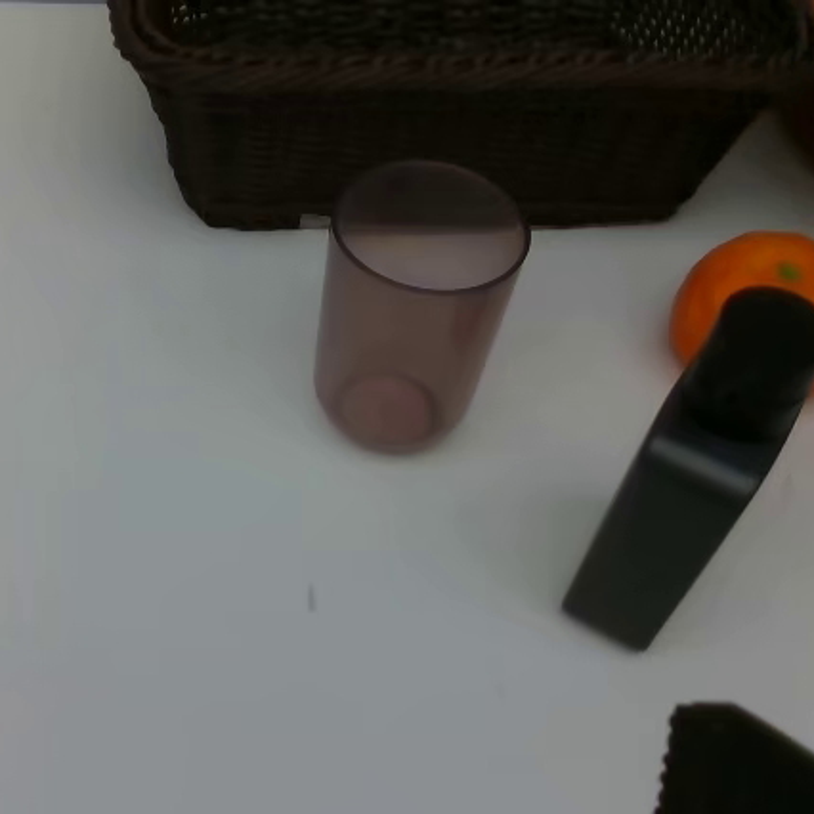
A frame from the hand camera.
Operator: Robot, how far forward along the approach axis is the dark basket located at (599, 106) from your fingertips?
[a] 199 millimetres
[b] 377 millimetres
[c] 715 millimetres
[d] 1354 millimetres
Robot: [b]
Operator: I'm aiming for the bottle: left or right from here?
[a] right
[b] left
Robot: [a]
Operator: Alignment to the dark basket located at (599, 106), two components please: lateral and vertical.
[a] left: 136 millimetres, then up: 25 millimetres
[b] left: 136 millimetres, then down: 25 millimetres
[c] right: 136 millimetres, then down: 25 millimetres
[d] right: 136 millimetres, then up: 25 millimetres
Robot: [d]
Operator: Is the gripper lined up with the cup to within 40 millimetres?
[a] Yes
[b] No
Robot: [b]
